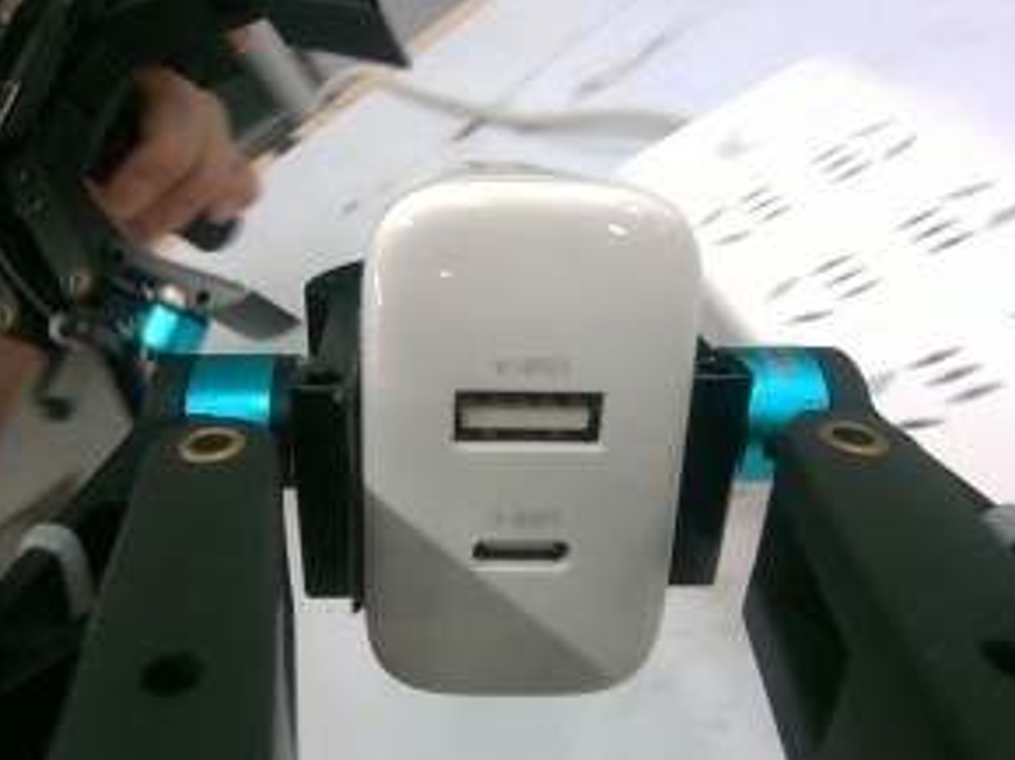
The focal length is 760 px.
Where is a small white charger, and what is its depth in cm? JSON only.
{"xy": [526, 432], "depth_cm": 8.4}
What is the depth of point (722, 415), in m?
0.088
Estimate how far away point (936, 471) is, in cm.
7.2
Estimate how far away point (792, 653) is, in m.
0.073
